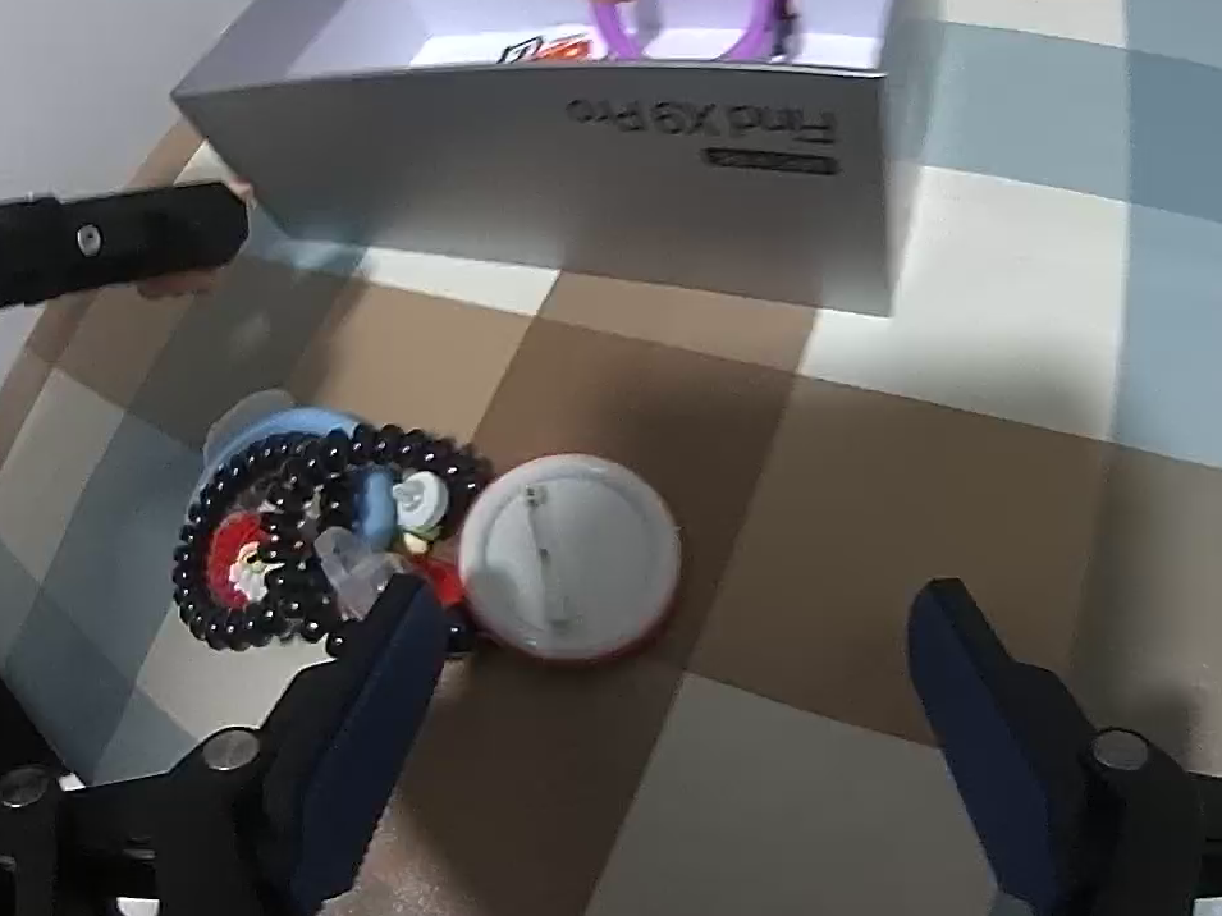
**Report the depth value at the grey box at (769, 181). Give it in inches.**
Looks like 5.3 inches.

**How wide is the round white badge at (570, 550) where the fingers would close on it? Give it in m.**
It measures about 0.040 meters.

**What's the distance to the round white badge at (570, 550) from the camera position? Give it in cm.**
Approximately 14.2 centimeters.

